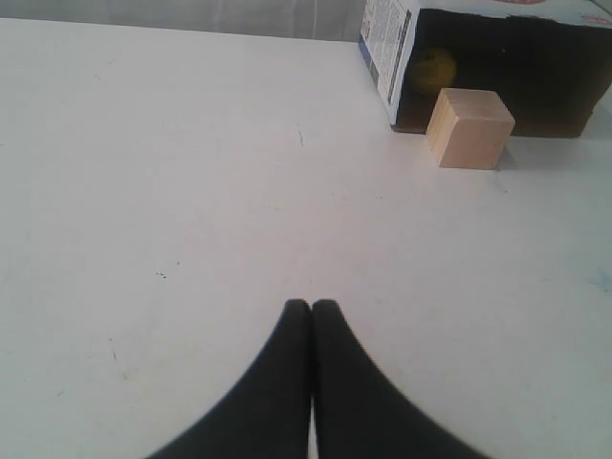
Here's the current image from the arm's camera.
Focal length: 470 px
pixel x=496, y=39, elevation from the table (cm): 12.3
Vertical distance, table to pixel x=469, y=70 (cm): 8.9
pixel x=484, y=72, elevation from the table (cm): 8.7
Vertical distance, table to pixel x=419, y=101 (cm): 5.0
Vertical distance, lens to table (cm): 27.6
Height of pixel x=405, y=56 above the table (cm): 9.4
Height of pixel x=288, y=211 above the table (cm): 0.0
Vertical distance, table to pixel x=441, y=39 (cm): 11.9
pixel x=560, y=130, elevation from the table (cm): 2.1
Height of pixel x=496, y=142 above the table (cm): 4.2
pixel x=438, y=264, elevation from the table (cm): 0.0
